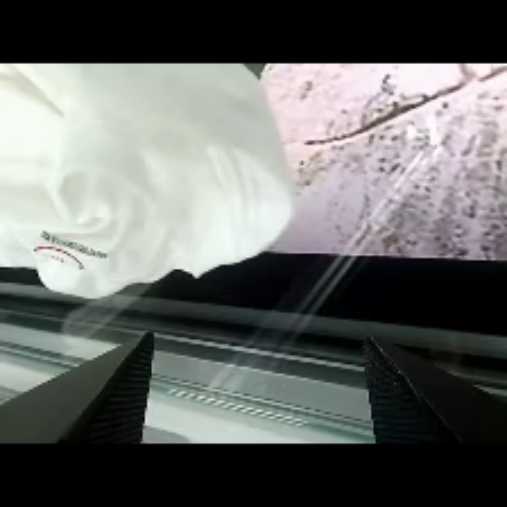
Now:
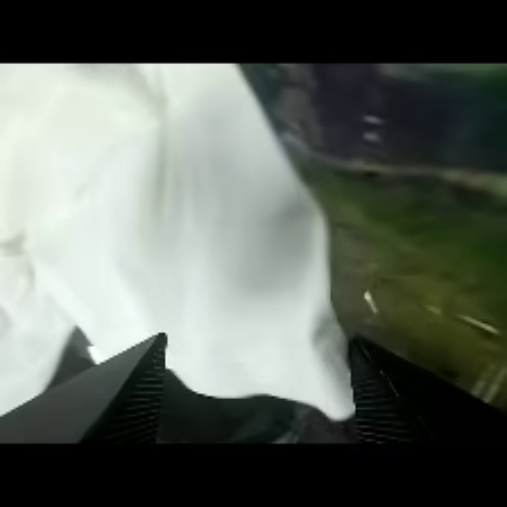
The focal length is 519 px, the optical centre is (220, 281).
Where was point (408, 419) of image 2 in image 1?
on the gripper
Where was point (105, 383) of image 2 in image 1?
on the gripper
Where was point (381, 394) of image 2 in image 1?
on the gripper
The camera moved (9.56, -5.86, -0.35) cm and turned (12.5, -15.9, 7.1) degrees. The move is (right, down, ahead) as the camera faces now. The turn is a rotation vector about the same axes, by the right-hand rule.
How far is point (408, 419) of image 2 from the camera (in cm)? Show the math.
In image 1: it moves with the camera, so can't triangulate
Estimated depth ≈ 13.3 cm
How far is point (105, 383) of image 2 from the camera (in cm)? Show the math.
In image 1: it moves with the camera, so can't triangulate
Estimated depth ≈ 13.4 cm
